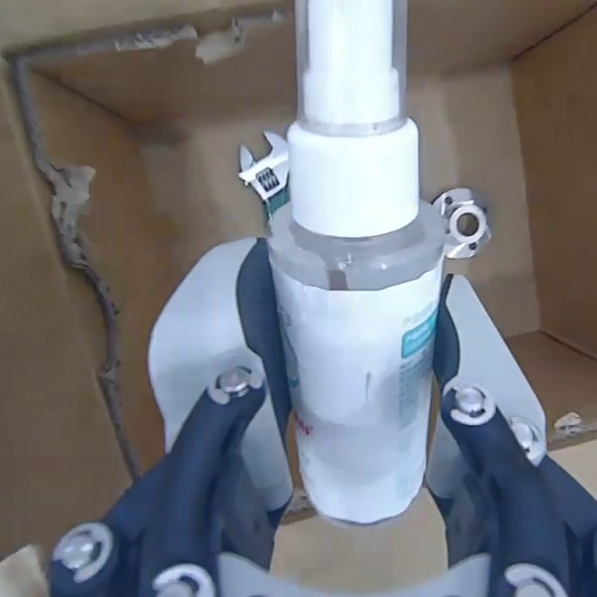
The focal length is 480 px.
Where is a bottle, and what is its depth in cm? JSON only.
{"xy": [358, 244], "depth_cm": 9.7}
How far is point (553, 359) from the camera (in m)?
0.36
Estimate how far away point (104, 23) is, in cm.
17.4
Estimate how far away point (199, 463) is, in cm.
7.8
